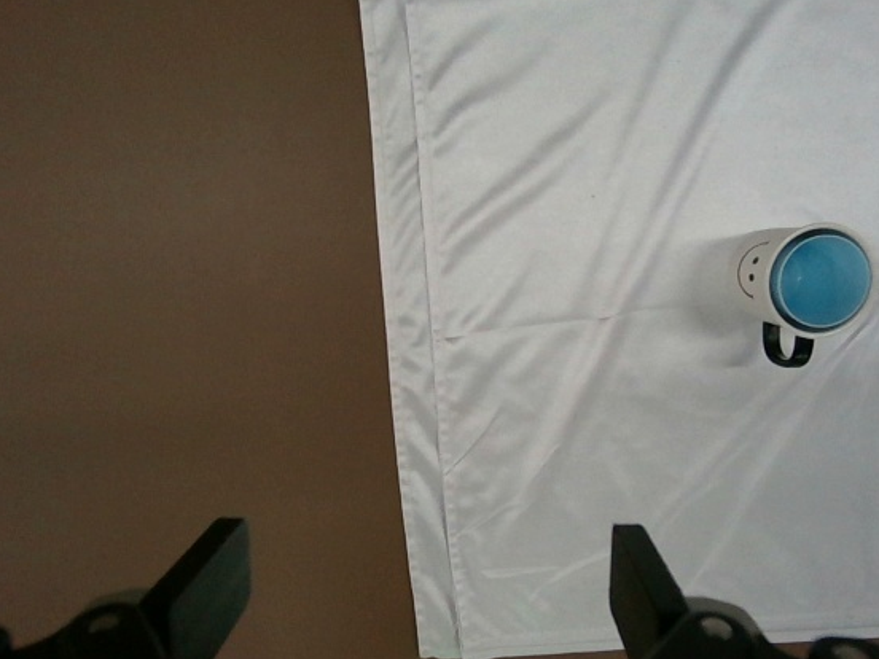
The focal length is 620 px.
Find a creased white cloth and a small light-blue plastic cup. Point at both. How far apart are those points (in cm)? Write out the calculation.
Creased white cloth: pixel (601, 105), depth ≈ 56.6 cm
Small light-blue plastic cup: pixel (820, 279), depth ≈ 51.5 cm
Difference in the image plane ≈ 23.8 cm
Depth difference = 56.6 - 51.5 = 5.1 cm
Straight-line distance = √(difference in the image plane² + depth difference²) = √(23.8² + 5.1²) = 24.3 cm
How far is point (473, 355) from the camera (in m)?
0.595
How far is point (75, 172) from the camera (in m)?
0.568
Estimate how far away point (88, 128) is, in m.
0.562
